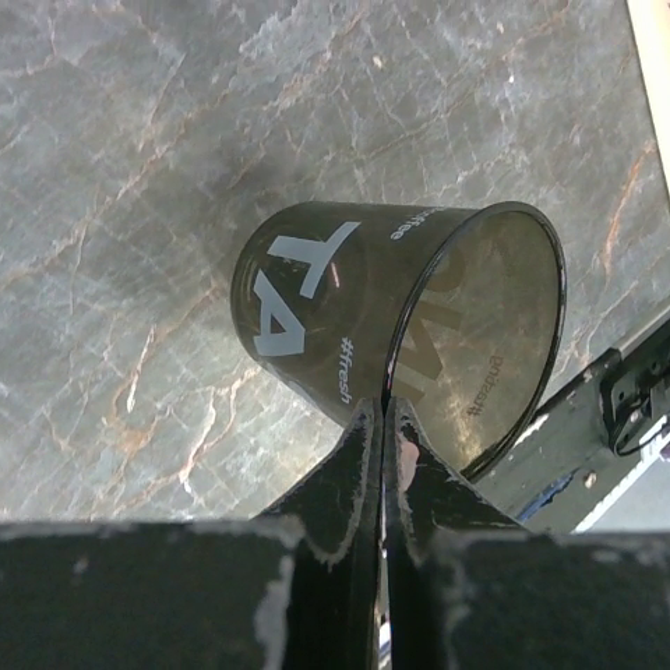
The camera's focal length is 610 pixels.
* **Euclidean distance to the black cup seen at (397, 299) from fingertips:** 28 mm
